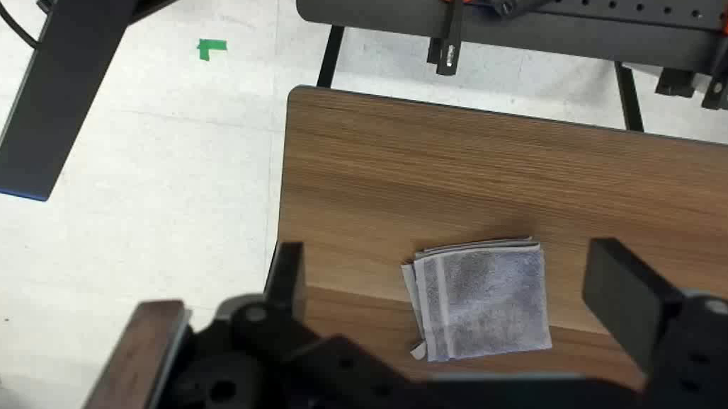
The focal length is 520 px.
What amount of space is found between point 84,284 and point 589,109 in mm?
1683

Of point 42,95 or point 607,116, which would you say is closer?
point 42,95

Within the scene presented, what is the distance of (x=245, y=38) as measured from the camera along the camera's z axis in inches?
54.28

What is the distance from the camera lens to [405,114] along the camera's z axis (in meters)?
0.652

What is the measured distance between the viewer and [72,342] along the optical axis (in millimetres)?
1890

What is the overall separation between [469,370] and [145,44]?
119.3 cm

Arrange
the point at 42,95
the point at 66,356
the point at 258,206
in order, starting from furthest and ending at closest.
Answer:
the point at 66,356 > the point at 258,206 > the point at 42,95

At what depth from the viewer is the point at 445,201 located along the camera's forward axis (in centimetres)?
69.1

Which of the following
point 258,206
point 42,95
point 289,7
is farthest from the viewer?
point 258,206

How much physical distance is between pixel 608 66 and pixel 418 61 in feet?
1.569

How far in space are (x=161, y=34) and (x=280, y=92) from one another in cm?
35.0

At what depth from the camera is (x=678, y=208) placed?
663mm

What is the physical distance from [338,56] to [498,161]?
2.667ft

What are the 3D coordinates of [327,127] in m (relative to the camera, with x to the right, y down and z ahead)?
(-0.047, -0.099, 0.669)

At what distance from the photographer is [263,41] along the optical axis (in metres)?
1.378

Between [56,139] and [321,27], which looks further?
[321,27]

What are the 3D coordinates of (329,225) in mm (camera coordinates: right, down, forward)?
(-48, 29, 722)

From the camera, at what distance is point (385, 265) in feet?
2.422

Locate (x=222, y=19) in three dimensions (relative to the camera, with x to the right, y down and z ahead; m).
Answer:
(-0.374, -0.488, 1.366)

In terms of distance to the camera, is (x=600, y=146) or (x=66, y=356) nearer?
(x=600, y=146)

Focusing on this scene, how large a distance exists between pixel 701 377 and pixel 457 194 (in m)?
0.604

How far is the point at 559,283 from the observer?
721mm

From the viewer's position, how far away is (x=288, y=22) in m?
1.354
